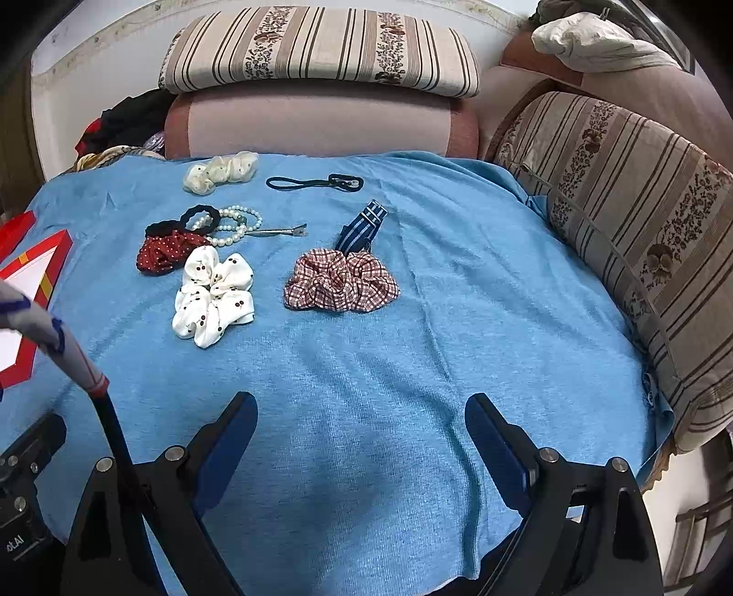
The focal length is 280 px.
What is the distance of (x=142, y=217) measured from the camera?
0.310m

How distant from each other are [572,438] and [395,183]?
43.2 centimetres

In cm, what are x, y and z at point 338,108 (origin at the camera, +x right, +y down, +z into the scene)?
(-5.0, -45.0, 48.8)

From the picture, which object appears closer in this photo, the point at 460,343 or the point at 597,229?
the point at 460,343

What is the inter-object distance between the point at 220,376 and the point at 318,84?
23.77 inches

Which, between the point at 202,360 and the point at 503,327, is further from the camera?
the point at 503,327

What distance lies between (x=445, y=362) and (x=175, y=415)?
21.7 cm

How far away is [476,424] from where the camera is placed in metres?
0.098

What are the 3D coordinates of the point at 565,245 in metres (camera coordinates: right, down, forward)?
(0.387, -0.134, 0.420)

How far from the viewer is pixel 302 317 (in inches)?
9.47

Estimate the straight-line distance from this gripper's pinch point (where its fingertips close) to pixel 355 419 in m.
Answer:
0.068

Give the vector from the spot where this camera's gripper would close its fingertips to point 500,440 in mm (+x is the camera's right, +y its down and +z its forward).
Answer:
(45, 5, -51)

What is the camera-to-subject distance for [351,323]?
0.243 m

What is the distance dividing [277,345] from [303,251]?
12.6cm

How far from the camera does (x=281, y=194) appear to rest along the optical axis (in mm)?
376

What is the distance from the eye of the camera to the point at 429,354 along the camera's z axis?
22.9 centimetres

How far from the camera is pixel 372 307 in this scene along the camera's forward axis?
0.827 feet

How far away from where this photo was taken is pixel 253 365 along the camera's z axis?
20.3 cm

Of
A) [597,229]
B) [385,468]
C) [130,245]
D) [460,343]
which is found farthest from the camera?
[597,229]

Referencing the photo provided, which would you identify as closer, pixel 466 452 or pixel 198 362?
pixel 466 452

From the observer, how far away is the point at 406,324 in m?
0.248

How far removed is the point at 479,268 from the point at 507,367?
12.4 centimetres

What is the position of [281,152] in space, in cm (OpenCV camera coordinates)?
(-18.1, -36.7, 53.8)

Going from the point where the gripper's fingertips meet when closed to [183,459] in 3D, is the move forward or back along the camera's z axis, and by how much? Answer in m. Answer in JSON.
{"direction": "back", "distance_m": 0.067}

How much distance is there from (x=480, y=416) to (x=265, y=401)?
5.84 inches

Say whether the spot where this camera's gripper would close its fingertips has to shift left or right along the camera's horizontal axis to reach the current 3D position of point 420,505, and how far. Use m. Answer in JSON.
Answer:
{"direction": "right", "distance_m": 0.037}

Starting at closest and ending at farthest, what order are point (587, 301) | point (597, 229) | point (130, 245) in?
point (130, 245), point (587, 301), point (597, 229)
